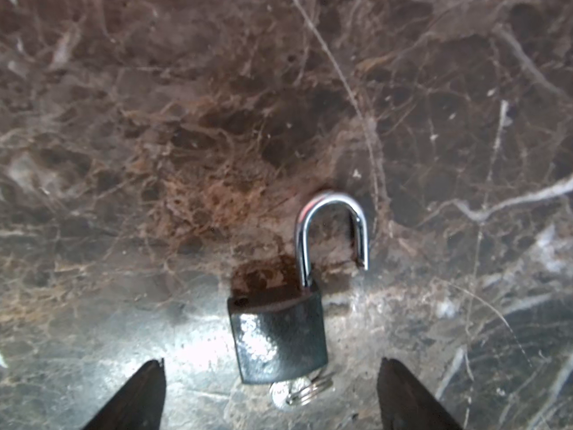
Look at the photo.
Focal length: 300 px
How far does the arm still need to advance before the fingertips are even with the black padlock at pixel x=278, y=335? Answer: approx. 1.0 centimeters
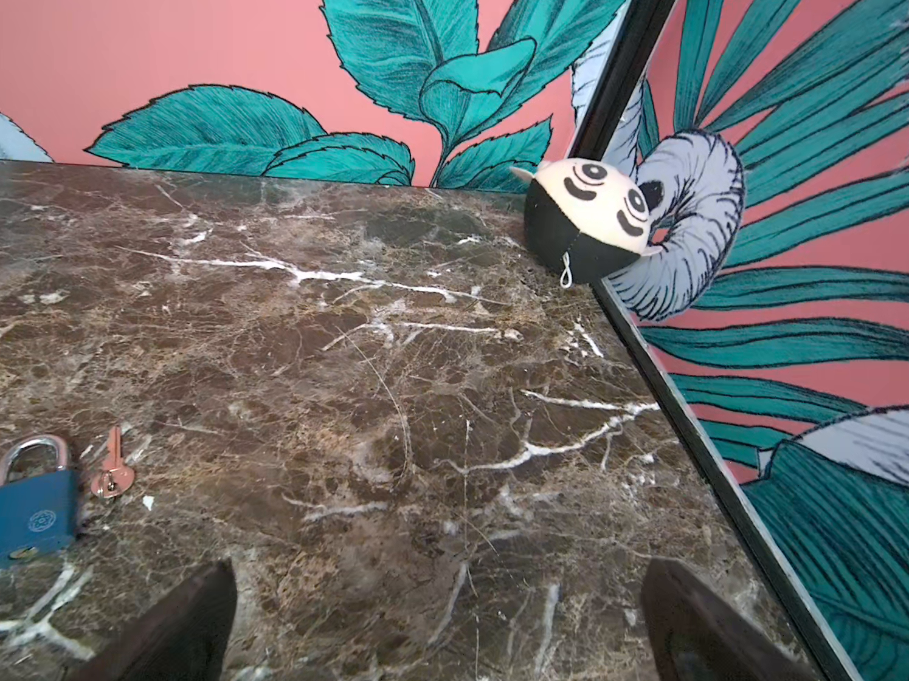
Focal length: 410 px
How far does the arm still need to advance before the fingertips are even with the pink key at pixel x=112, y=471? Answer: approx. 11.6 centimeters
